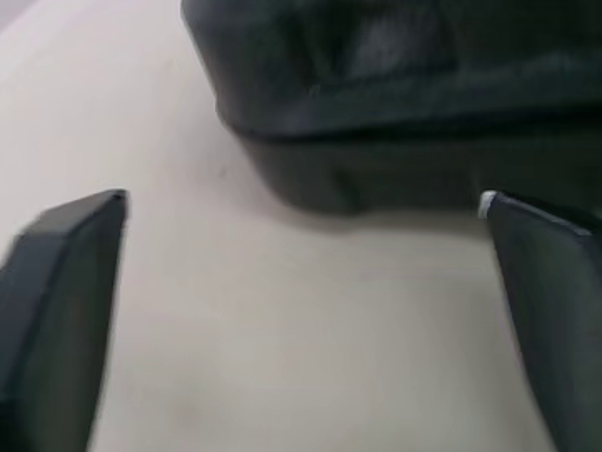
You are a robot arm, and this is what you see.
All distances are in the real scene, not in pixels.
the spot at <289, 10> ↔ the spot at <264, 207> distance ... 5.1 cm
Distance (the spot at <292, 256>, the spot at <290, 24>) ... 4.9 cm
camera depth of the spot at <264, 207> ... 15.6 cm
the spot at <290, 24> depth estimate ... 12.2 cm
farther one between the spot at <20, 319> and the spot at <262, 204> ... the spot at <262, 204>
